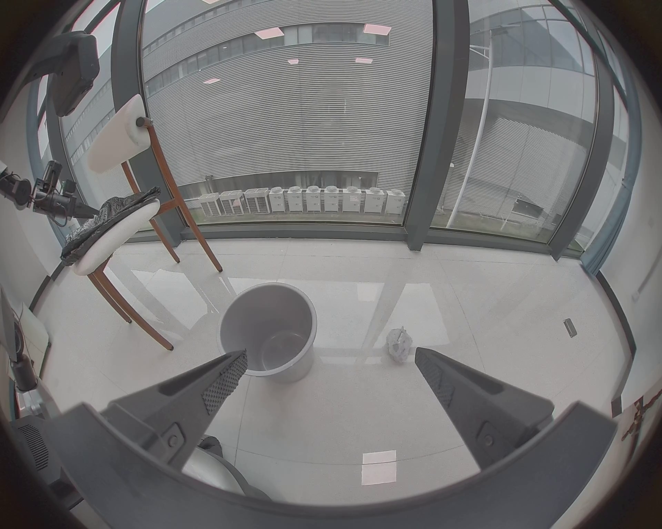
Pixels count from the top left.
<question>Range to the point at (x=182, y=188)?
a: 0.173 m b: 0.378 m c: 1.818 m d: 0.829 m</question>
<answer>d</answer>
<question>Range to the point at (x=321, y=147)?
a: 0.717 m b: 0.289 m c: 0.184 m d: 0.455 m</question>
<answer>a</answer>
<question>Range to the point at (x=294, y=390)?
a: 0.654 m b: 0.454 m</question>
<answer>b</answer>
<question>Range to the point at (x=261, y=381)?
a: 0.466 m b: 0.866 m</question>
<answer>a</answer>
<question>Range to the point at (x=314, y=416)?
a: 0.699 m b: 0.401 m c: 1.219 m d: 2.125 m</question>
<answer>b</answer>
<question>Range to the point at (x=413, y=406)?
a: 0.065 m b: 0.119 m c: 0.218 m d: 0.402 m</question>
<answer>d</answer>
